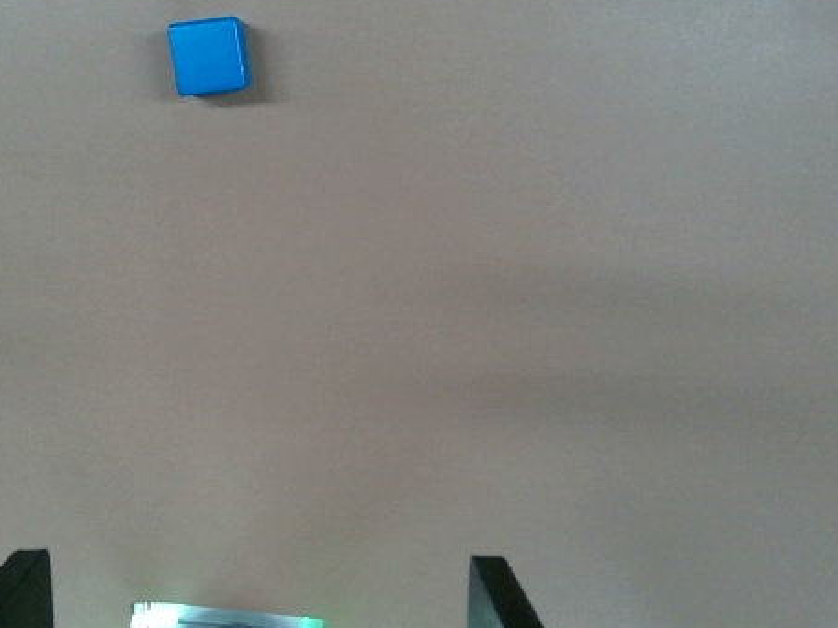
The in-plane displacement between the gripper axis and the blue cube amounts to 0.06 m left and 0.20 m up.
From the lens, the blue cube is about 0.51 m away.
